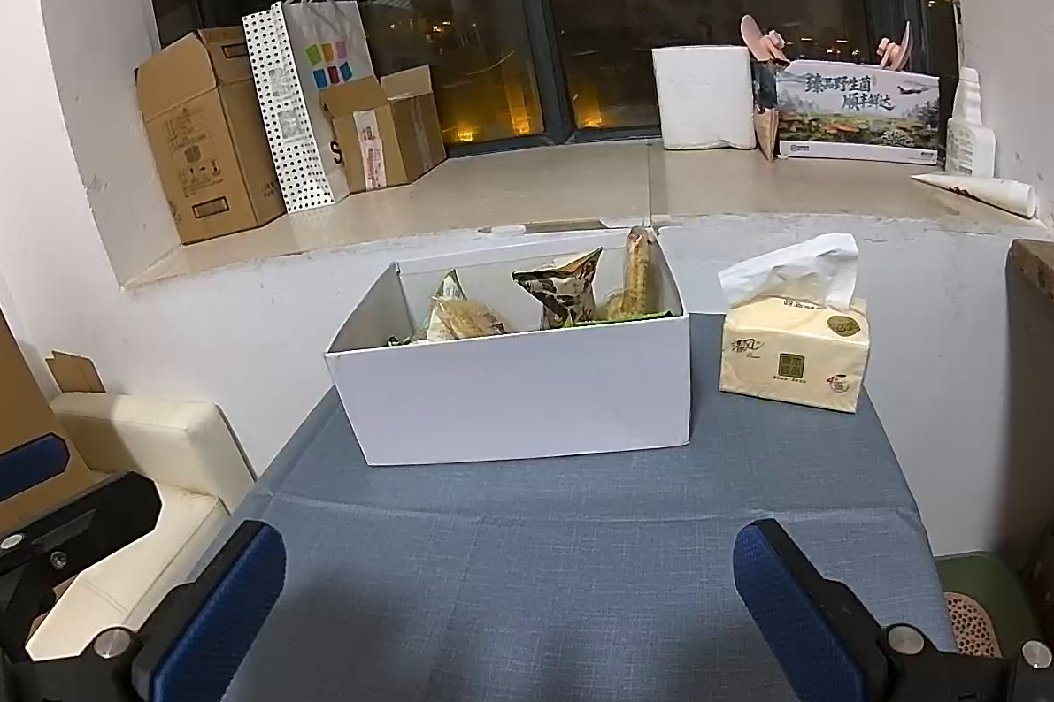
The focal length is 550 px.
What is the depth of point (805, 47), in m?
0.814
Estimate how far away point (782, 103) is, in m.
0.682
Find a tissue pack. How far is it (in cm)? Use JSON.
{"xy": [786, 350], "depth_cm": 42.1}
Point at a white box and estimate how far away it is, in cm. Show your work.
Pixel: (525, 393)
Edge pixels: (328, 364), (688, 334)
Apparent span = sqrt((688 - 328)^2 + (364 - 334)^2) = 361 px
Actual span ≈ 27.9 cm
Distance = focal length * actual span / apparent span = 550 * 27.9 / 361 = 42.5 cm
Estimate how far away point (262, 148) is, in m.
0.871
